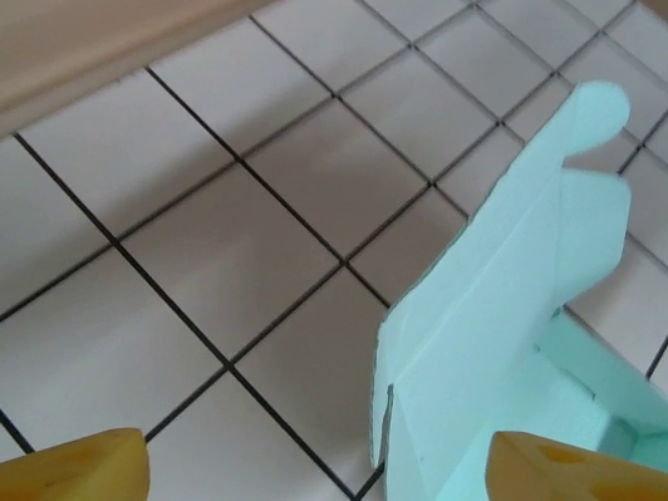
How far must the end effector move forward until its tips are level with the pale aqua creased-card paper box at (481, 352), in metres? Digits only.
0.124
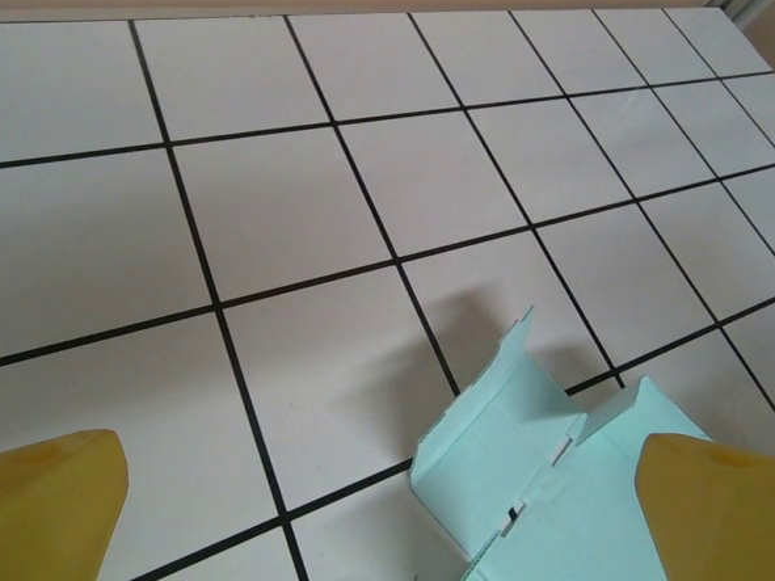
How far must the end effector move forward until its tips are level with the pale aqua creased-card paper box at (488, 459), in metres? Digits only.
0.116
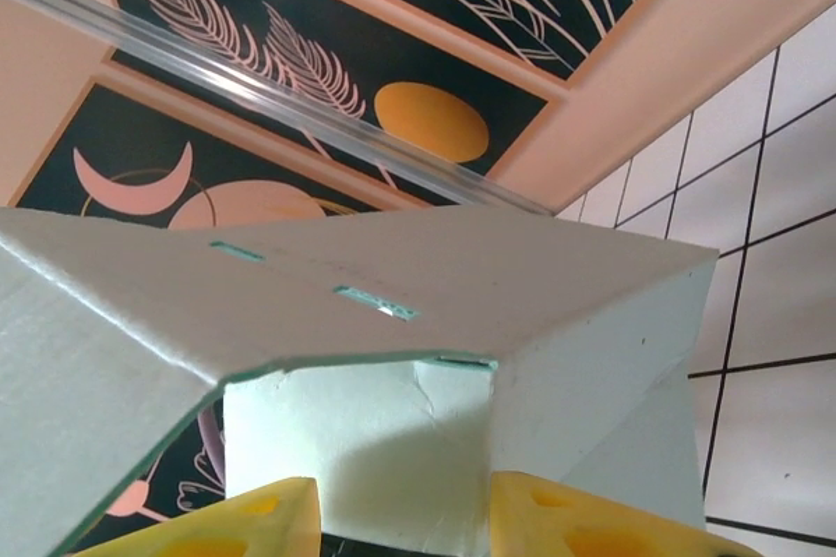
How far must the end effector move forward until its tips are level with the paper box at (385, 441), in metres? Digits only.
0.009
